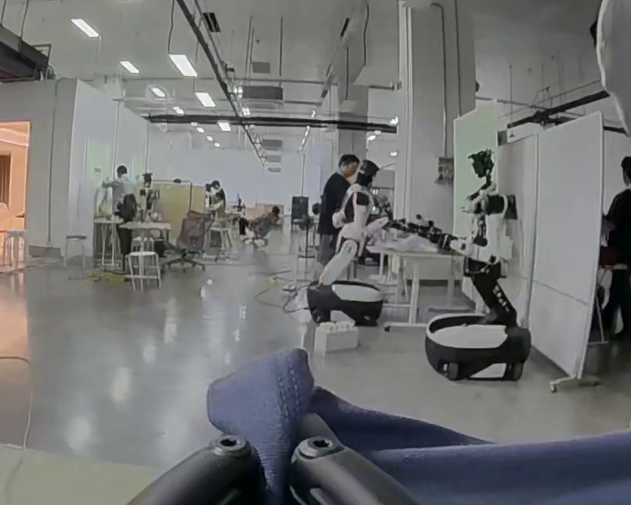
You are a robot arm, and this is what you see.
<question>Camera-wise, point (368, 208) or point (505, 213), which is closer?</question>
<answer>Point (505, 213).</answer>
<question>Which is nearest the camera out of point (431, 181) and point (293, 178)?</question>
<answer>Point (431, 181) is nearer.</answer>
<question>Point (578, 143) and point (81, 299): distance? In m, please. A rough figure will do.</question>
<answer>That's roughly 4.8m.</answer>
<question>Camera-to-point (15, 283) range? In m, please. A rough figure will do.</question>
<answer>Point (15, 283) sits about 4.6m away.</answer>
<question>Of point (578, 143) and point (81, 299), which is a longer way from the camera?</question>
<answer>I'd go with point (81, 299).</answer>
